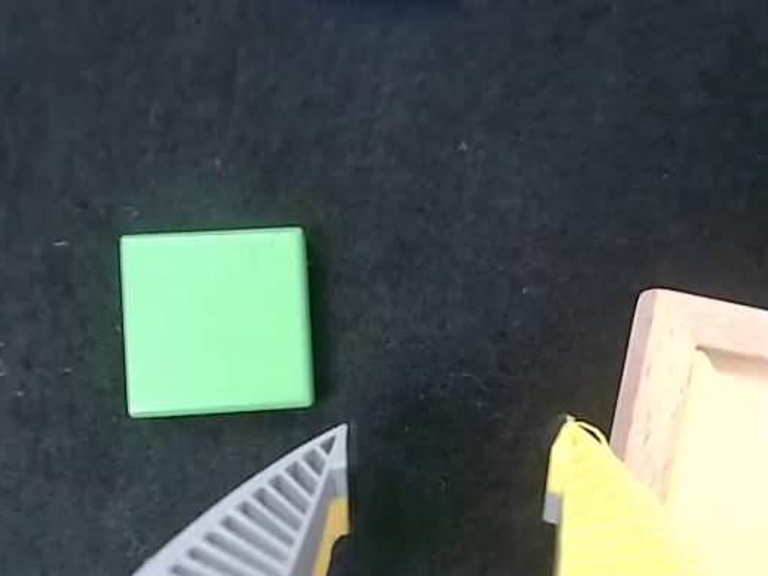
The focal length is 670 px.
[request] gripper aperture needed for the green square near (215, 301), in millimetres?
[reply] I'd say 36 mm.
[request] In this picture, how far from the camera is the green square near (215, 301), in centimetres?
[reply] I'd estimate 12.9 cm.
